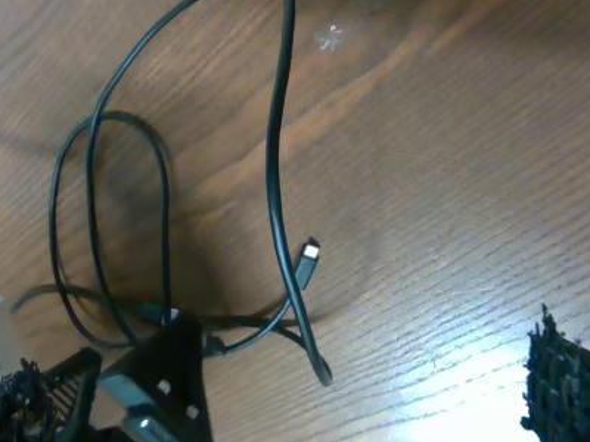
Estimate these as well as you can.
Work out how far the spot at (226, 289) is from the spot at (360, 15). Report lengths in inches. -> roughly 7.3in
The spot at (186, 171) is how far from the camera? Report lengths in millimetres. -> roughly 317mm
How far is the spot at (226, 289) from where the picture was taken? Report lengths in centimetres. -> roughly 31.4cm
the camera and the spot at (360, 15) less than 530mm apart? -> yes
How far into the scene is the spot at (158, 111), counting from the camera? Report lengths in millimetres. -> roughly 320mm
